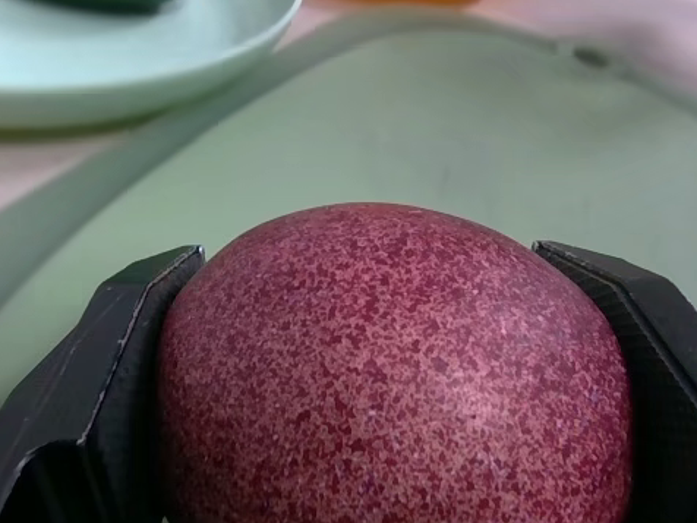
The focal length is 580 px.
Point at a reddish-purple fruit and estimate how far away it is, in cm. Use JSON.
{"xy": [393, 387], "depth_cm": 5.9}
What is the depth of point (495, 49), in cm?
26.1
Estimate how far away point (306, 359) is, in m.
0.062
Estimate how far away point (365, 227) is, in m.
0.076
